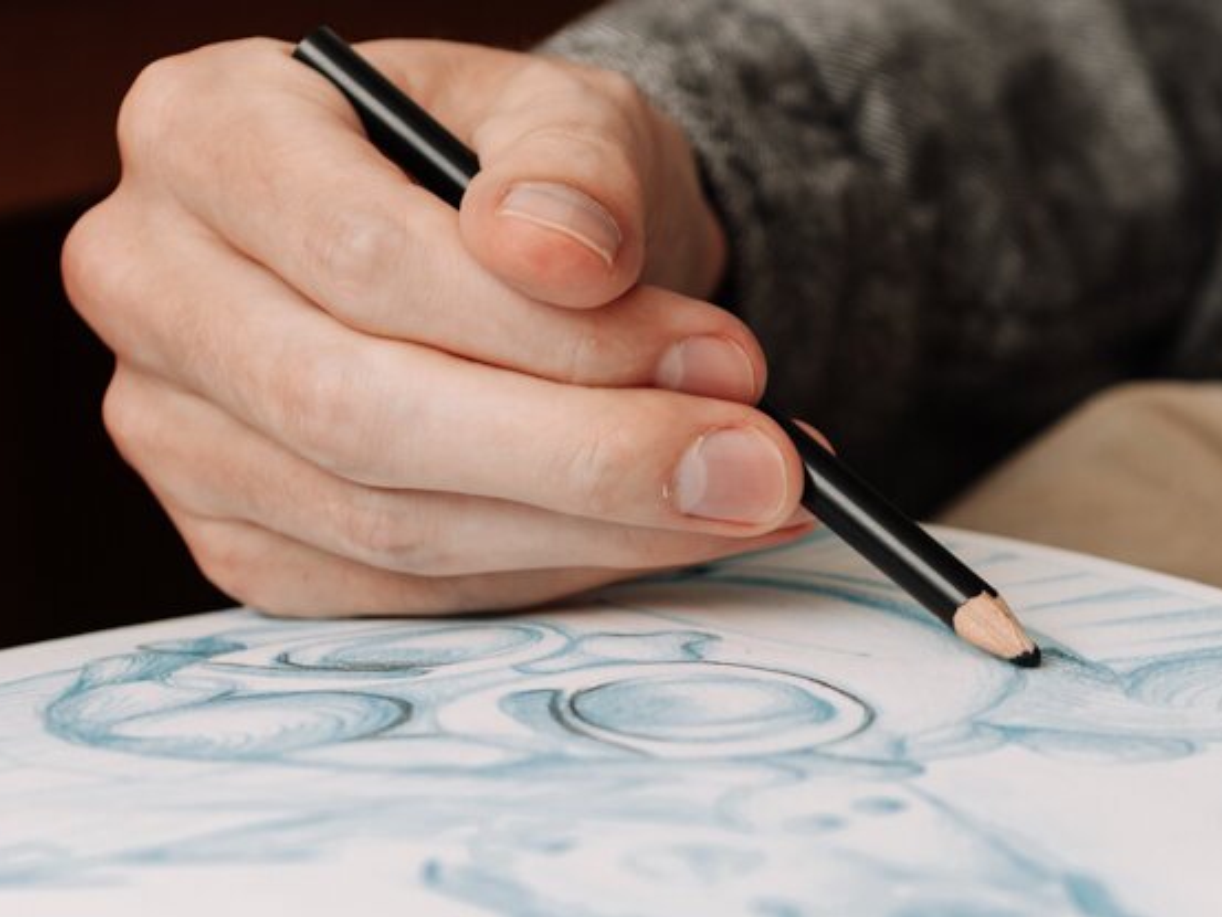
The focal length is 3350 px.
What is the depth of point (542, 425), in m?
0.463
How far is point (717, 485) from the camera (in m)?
0.464
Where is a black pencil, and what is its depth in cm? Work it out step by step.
Position in the image: (823, 469)
Edge pixels: (306, 36), (1035, 659)
Apparent span = sqrt((1035 - 306)^2 + (659 - 36)^2) = 959 px
Actual span: about 13.4 cm
Depth = focal length * actual span / apparent span = 3350 * 13.4 / 959 = 46.8 cm
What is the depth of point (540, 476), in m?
0.462
